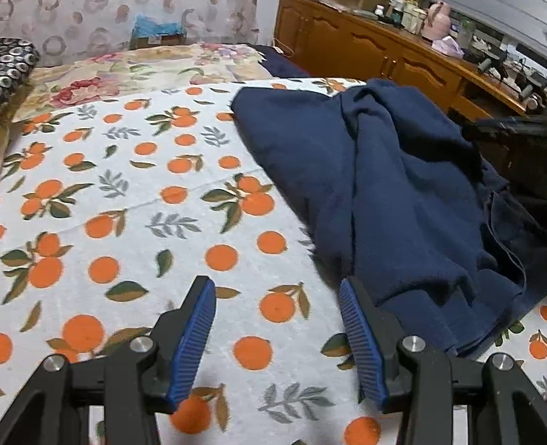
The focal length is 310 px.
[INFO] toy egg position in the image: no toy egg visible
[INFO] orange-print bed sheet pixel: 105,220
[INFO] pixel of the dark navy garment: 384,190
